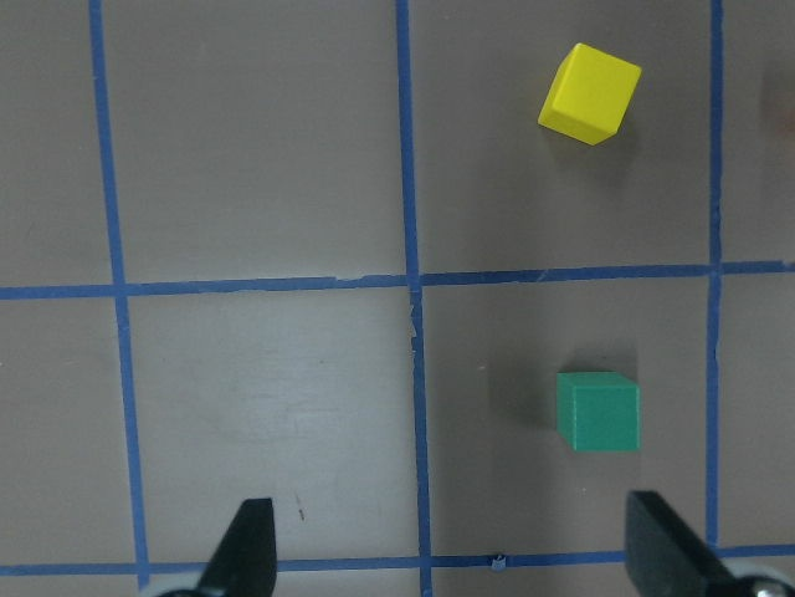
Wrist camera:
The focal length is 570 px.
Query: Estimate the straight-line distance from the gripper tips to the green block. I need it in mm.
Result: 303 millimeters.
